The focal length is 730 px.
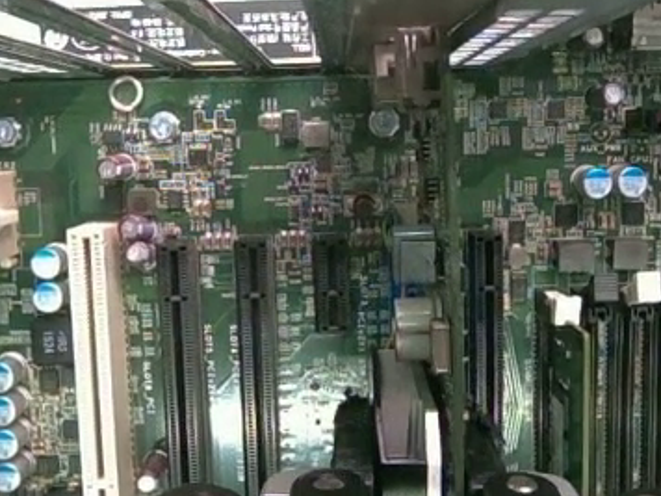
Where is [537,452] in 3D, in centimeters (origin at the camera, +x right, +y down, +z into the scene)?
(5.8, 5.7, 20.5)

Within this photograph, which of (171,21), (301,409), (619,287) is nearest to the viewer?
(171,21)

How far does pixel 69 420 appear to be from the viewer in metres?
0.208

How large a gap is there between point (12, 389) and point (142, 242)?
0.176 ft

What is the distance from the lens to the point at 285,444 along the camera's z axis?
207 millimetres

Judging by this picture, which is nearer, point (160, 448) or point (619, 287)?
point (619, 287)

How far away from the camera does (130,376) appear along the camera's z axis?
205 millimetres

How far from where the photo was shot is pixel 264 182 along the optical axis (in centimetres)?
19.8

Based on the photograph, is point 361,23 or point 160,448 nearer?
point 361,23

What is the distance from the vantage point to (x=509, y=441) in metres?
0.205

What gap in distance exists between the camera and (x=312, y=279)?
0.198m

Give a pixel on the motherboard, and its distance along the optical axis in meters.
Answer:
(270, 182), 0.198 meters

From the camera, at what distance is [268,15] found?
114 millimetres

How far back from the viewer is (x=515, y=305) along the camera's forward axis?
0.200 meters

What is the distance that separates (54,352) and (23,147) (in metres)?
0.055

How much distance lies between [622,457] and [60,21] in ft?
0.594

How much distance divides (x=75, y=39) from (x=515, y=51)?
0.088 metres

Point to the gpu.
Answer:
(414, 305)

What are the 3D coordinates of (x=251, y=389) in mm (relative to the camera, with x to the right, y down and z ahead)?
(-21, 38, 205)
